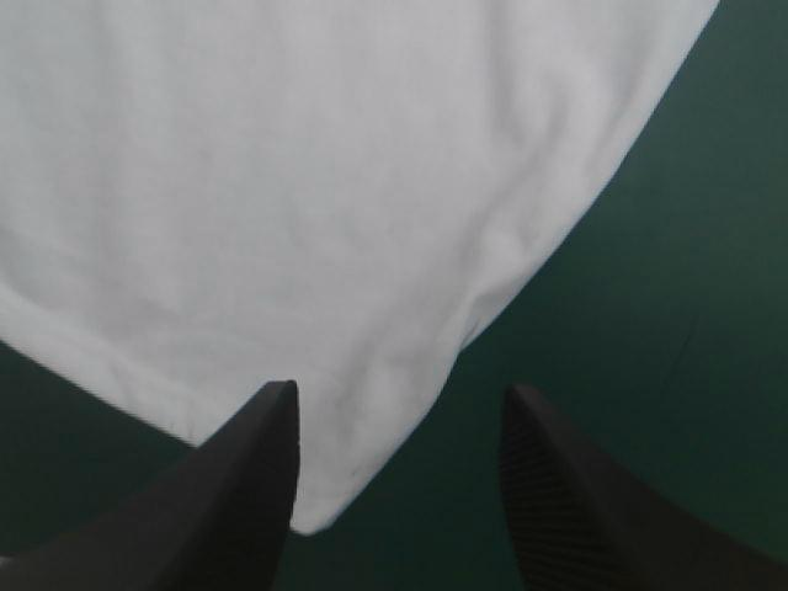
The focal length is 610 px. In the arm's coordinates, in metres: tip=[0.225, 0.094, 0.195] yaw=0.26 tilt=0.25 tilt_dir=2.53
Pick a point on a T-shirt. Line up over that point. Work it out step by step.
T-shirt: at (308, 185)
Spot straight below the gripper: (441, 307)
Error right in the picture ~ -0.051 m
Error up in the picture ~ 0.043 m
Picture right, in the arm's axes = (cos(yaw), sin(yaw)) = (cos(0.26), sin(0.26)) = (0.966, 0.257)
Picture up, in the arm's axes = (-sin(yaw), cos(yaw)) = (-0.257, 0.966)
Move = error right * picture right + error up * picture up = -0.051 * (0.966, 0.257) + 0.043 * (-0.257, 0.966) = (-0.060, 0.028) m
Target = tip + move = (0.225, 0.094) + (-0.060, 0.028) = (0.165, 0.122) m
Length of the move = sqrt((-0.060)**2 + 0.028**2) = 0.066 m
Lined up before the move (within 0.02 m)? 0.066 >= 0.02, so no
